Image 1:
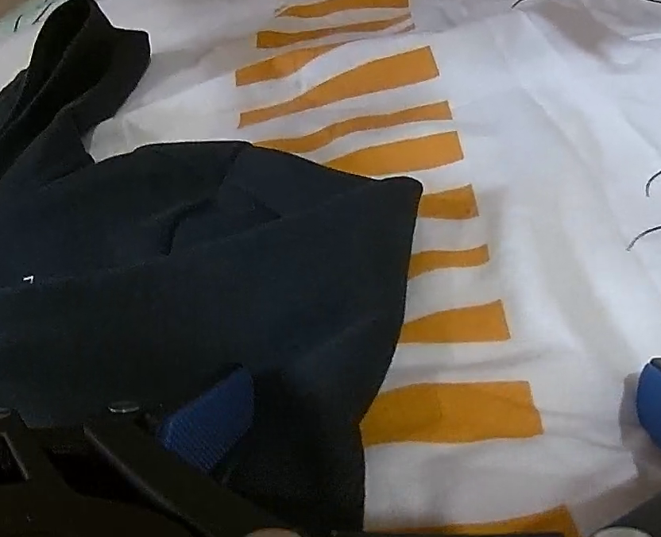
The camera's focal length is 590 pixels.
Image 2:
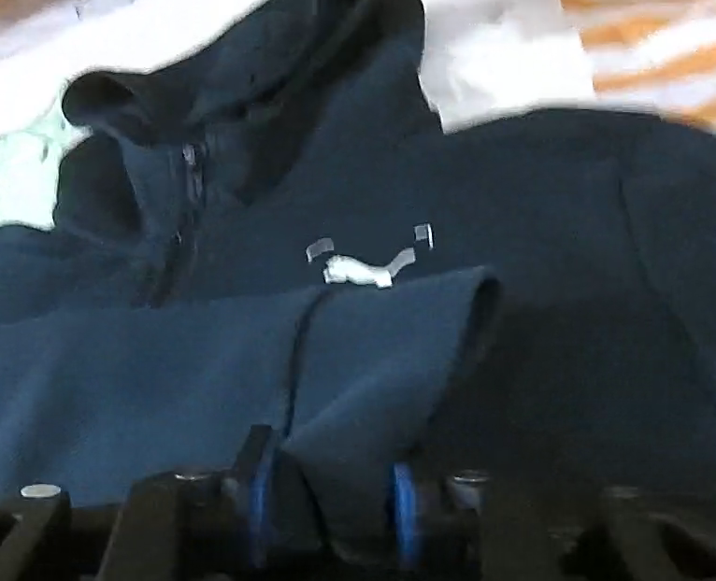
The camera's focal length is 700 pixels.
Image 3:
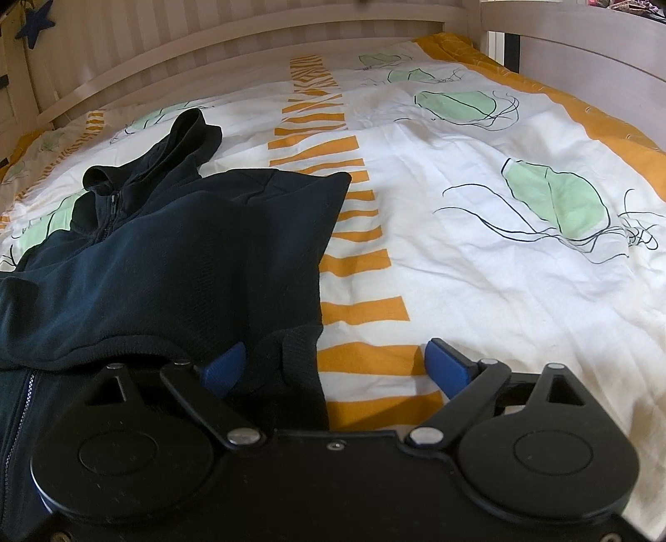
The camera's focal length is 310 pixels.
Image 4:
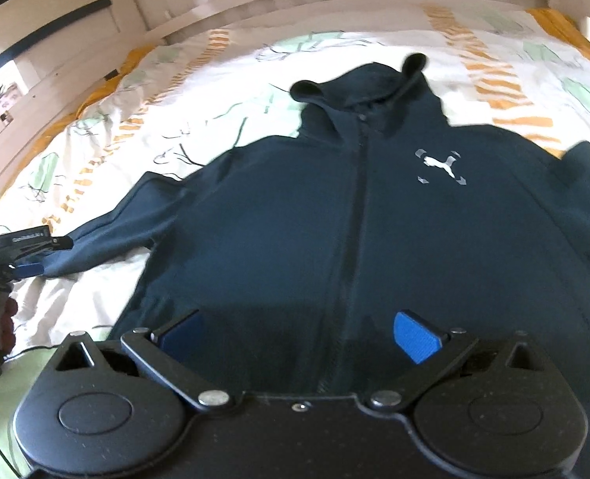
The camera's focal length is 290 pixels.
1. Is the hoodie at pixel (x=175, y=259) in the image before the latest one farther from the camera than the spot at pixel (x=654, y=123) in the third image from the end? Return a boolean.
false
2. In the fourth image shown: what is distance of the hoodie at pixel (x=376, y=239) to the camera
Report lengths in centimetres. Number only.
23.2
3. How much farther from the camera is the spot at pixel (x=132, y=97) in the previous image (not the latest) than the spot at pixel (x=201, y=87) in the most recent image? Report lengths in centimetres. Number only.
18.9
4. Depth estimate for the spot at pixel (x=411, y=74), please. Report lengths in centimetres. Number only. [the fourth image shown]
33.9
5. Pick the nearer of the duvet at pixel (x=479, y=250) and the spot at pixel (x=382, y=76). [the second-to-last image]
duvet at pixel (x=479, y=250)
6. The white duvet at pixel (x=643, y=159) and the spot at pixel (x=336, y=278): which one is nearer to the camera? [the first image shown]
spot at pixel (x=336, y=278)
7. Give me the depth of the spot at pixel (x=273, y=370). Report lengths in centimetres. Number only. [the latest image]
18.6
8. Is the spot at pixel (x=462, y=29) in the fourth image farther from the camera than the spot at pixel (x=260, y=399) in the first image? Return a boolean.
true
